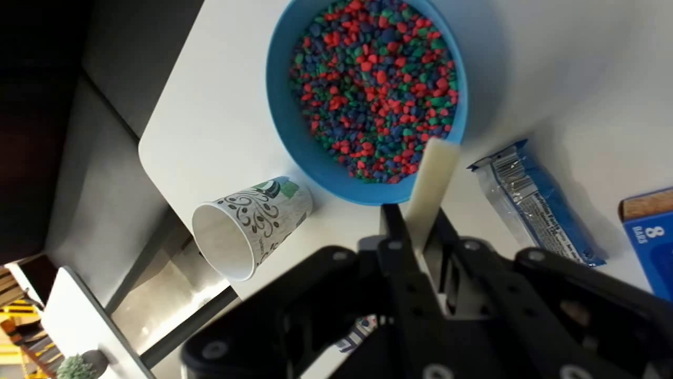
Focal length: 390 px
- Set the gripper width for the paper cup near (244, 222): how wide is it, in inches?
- 2.8 in
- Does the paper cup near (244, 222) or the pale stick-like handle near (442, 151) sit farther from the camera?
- the paper cup
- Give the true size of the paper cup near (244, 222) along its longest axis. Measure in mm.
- 124 mm
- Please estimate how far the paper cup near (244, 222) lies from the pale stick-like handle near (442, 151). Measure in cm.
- 26.4 cm
